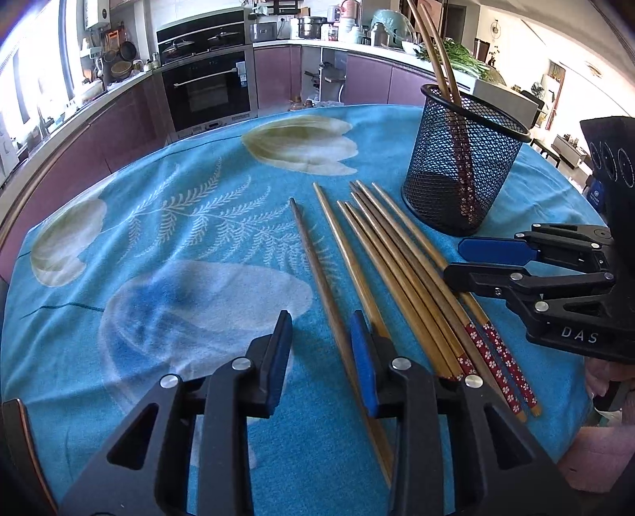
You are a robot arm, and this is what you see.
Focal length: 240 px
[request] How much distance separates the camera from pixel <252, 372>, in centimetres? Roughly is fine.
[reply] It's roughly 7 cm from the lens.
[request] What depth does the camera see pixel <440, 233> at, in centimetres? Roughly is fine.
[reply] Approximately 17 cm.
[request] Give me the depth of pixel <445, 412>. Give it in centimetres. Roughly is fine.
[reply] 6 cm, roughly.
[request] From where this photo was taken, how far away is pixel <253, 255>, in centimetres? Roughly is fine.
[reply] Close to 15 cm.
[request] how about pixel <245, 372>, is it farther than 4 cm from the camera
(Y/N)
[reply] Y
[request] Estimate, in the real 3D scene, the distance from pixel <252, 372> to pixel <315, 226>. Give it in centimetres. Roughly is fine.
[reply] ~12 cm
